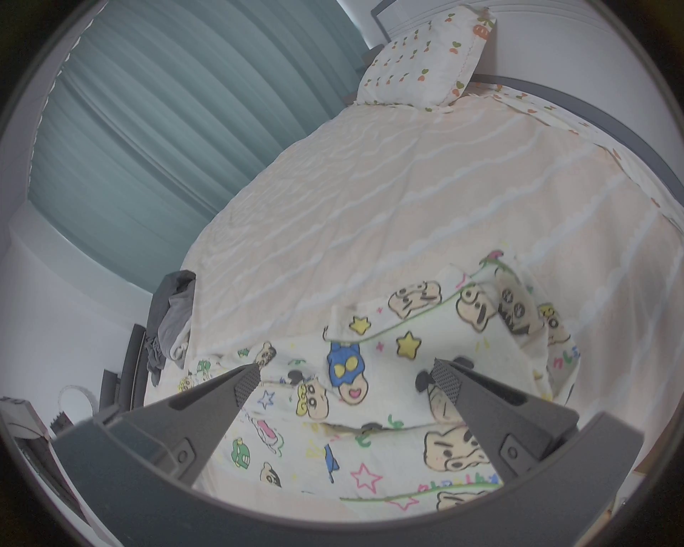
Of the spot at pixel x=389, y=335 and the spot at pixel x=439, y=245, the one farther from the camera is the spot at pixel x=439, y=245.
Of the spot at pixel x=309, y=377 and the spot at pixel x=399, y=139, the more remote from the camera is the spot at pixel x=399, y=139.
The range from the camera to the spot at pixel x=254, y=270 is 382 mm.
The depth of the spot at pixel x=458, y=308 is 132 mm.
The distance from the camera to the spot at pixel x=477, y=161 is 211 mm.
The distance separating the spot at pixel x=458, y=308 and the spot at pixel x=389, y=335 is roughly 64 mm.
